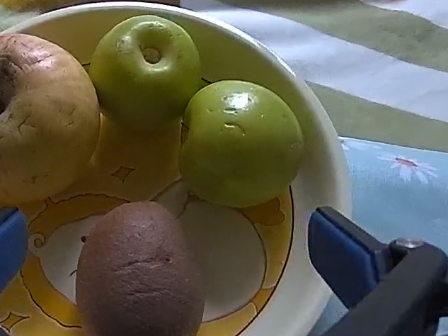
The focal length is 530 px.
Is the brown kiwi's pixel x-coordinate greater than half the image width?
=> no
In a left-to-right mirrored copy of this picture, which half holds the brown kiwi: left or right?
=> right
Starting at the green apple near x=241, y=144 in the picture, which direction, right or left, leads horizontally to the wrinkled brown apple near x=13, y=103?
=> left
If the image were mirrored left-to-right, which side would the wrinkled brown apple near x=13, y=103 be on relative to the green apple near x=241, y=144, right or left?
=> right
